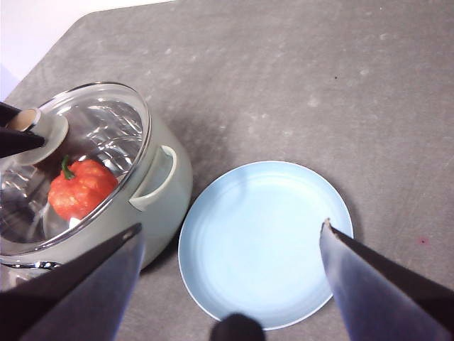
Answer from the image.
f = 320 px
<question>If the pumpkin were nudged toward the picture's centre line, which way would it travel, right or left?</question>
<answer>Right</answer>
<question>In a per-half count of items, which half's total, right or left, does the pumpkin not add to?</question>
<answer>Right</answer>
